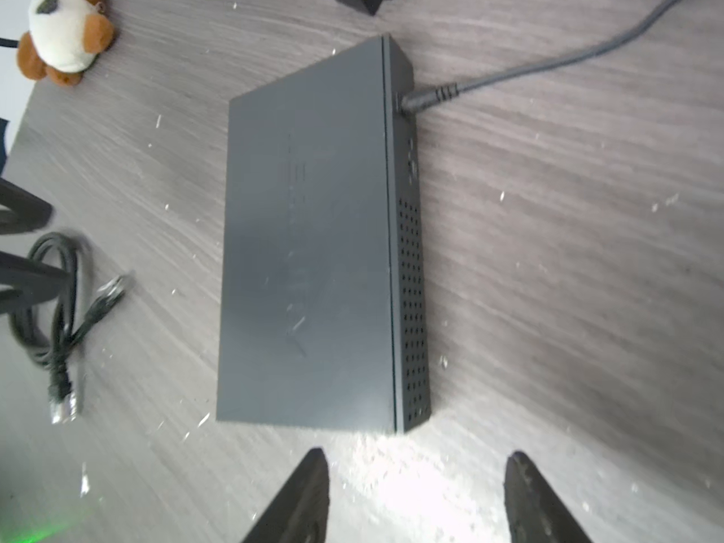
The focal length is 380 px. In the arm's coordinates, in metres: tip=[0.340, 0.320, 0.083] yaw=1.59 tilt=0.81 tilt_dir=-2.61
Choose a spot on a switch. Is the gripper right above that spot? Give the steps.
Switch: pixel (307, 239)
Going straight down, the gripper lands at: (489, 420)
Error right in the image ≈ -0.074 m
Error up in the image ≈ 0.072 m
Image right, in the arm's axes = (cos(yaw), sin(yaw)) = (cos(1.59), sin(1.59)) = (-0.019, 1.000)
Image up, in the arm's axes = (-sin(yaw), cos(yaw)) = (-1.000, -0.019)
Move = error right * image right + error up * image up = -0.074 * (-0.019, 1.000) + 0.072 * (-1.000, -0.019) = (-0.071, -0.075) m
Goal = tip + move = (0.340, 0.320) + (-0.071, -0.075) = (0.269, 0.245) m
Distance to move = sqrt((-0.071)^2 + (-0.075)^2) = 0.103 m
Lined up (within 0.02 m)? 0.103 >= 0.02, so no
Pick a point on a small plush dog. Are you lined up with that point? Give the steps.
Small plush dog: pixel (65, 30)
Going straight down, the gripper lands at: (489, 420)
Error right in the image ≈ -0.340 m
Error up in the image ≈ 0.273 m
Image right, in the arm's axes = (cos(yaw), sin(yaw)) = (cos(1.59), sin(1.59)) = (-0.019, 1.000)
Image up, in the arm's axes = (-sin(yaw), cos(yaw)) = (-1.000, -0.019)
Move = error right * image right + error up * image up = -0.340 * (-0.019, 1.000) + 0.273 * (-1.000, -0.019) = (-0.267, -0.345) m
Goal = tip + move = (0.340, 0.320) + (-0.267, -0.345) = (0.073, -0.025) m
Distance to move = sqrt((-0.267)^2 + (-0.345)^2) = 0.436 m
Lined up (within 0.02 m)? 0.436 >= 0.02, so no
